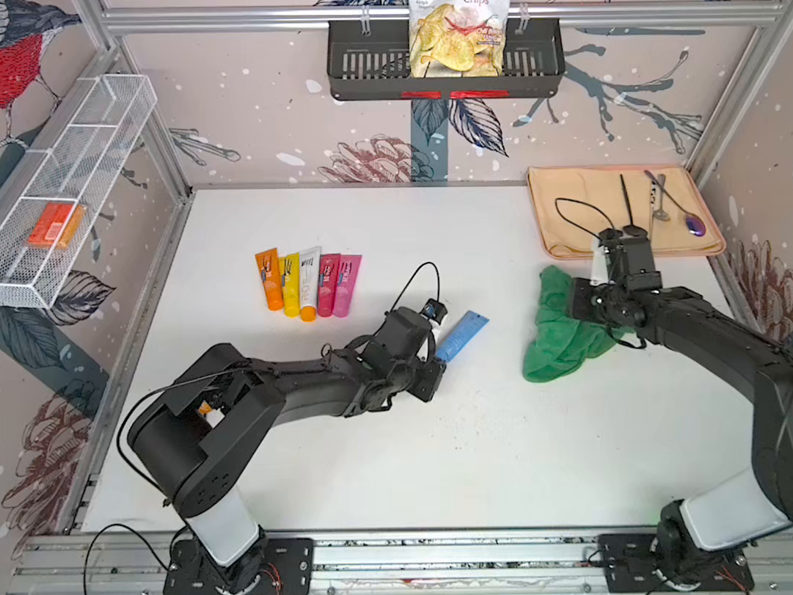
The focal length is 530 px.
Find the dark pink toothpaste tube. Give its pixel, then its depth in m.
(329, 271), 1.068 m
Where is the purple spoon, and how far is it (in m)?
(695, 227), 1.135 m
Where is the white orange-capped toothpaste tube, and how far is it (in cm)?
(310, 258), 108.7 cm
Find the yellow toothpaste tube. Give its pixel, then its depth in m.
(290, 265), 1.081 m
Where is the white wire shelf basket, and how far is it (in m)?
(93, 145), 0.872 m
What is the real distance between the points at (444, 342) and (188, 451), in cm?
55.3
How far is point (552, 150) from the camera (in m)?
1.229
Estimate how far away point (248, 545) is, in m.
0.638
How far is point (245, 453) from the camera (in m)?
0.469
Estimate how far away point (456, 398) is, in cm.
92.1
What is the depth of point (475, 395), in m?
0.920
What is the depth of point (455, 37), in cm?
87.2
